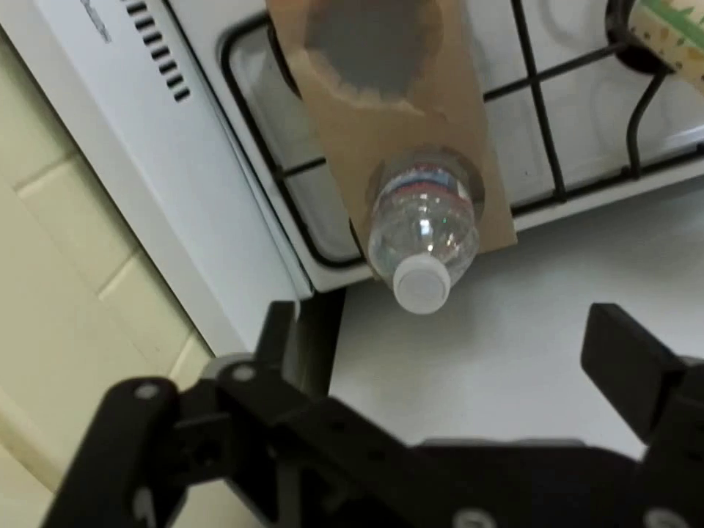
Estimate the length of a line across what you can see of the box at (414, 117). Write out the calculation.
Real span ≈ 10.8 cm
Edges: (319, 139), (482, 102)
Span in the image = sqrt((482 - 319)^2 + (139 - 102)^2) = 167 px
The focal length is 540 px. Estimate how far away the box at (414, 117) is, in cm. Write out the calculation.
Depth = focal length * real span / span in the image = 540 * 10.8 / 167 = 34.9 cm
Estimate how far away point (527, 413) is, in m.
0.41
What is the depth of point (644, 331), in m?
0.14
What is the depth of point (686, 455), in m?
0.08
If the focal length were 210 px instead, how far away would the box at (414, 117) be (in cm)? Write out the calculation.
Depth = focal length * real span / span in the image = 210 * 10.8 / 167 = 13.6 cm
